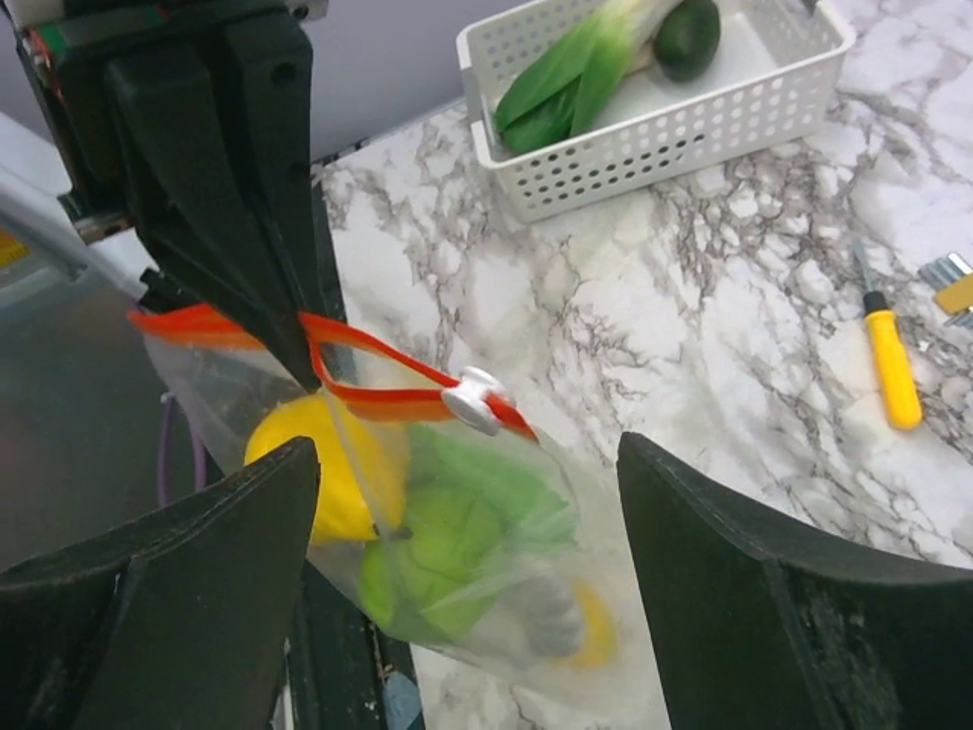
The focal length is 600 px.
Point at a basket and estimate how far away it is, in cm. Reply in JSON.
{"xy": [765, 90], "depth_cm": 45.3}
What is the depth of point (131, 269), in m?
0.42
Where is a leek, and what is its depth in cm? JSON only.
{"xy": [569, 84], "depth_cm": 53.6}
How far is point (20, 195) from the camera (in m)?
0.38
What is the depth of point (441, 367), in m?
0.51
